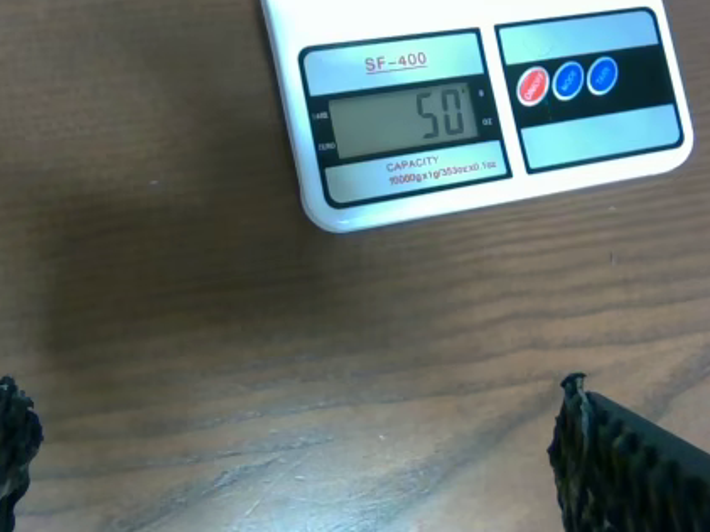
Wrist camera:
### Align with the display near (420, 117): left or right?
right

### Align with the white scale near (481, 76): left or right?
right

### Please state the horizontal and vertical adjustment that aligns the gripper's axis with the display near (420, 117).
1.7 inches to the right, 0.9 inches up

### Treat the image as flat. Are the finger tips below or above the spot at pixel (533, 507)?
above

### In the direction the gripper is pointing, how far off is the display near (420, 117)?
4.6 inches

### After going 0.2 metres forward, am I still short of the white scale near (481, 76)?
no

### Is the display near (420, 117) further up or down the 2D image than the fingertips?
up

